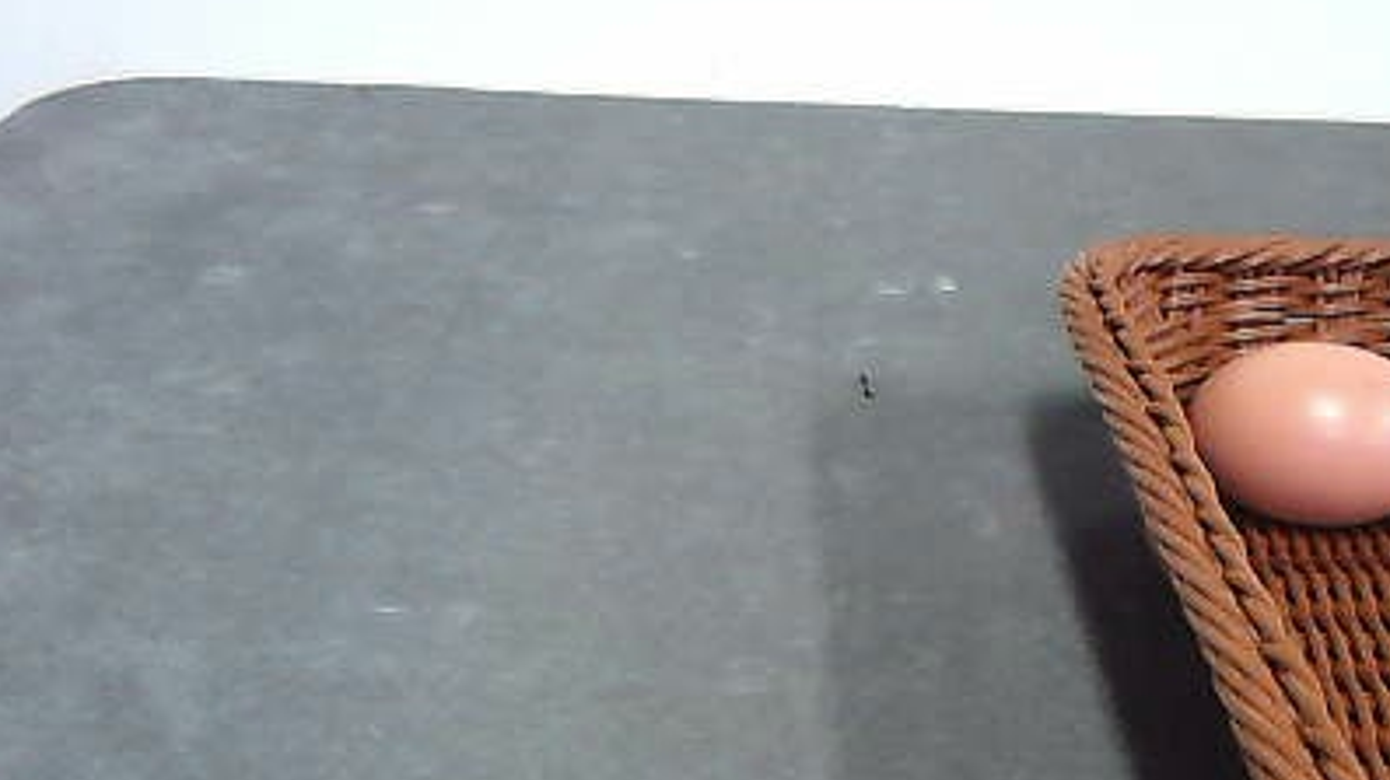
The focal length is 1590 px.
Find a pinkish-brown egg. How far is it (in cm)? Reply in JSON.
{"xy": [1321, 435], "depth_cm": 39.1}
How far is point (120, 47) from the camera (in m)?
0.731
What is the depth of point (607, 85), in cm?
74.4
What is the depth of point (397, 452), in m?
0.457
